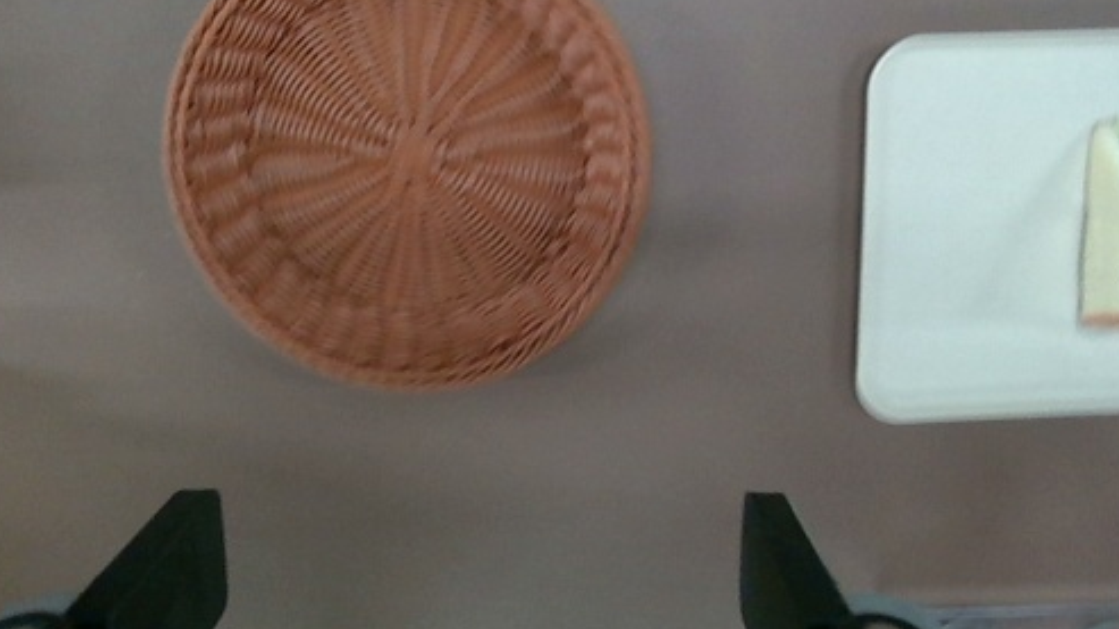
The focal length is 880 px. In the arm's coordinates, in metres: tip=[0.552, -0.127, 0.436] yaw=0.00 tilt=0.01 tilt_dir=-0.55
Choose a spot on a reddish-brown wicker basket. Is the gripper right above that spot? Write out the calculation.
Reddish-brown wicker basket: at (409, 141)
Going straight down, the gripper lands at: (528, 194)
Offset right in the picture: about -0.077 m
Offset up in the picture: about 0.035 m
Picture right, in the arm's axes = (cos(yaw), sin(yaw)) = (cos(0.00), sin(0.00)) = (1.000, 0.000)
Picture up, in the arm's axes = (-sin(yaw), cos(yaw)) = (0.000, 1.000)
Move = offset right * picture right + offset up * picture up = -0.077 * (1.000, 0.000) + 0.035 * (0.000, 1.000) = (-0.077, 0.035) m
Goal = tip + move = (0.552, -0.127) + (-0.077, 0.035) = (0.475, -0.092) m
Distance to move = sqrt((-0.077)^2 + 0.035^2) = 0.085 m
Lined up (within 0.02 m)? 0.085 >= 0.02, so no
